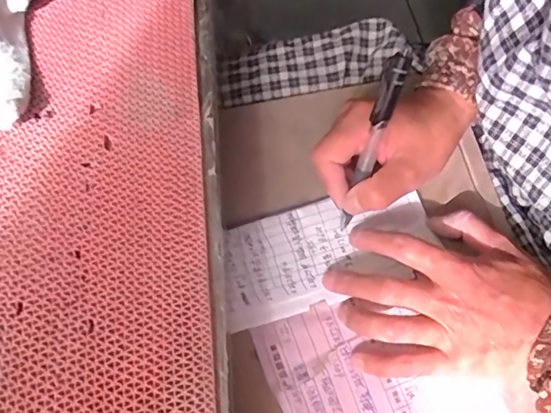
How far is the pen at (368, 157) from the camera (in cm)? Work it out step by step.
Edge pixels: (405, 50), (341, 229)
Physical size parallel to the image plane ≈ 13.1 cm
Size in the image = sqrt((405 - 341)^2 + (229 - 50)^2) = 190 px
Focal length ≈ 510 px
Distance = focal length * physical size / size in the image = 510 * 13.1 / 190 = 35.2 cm
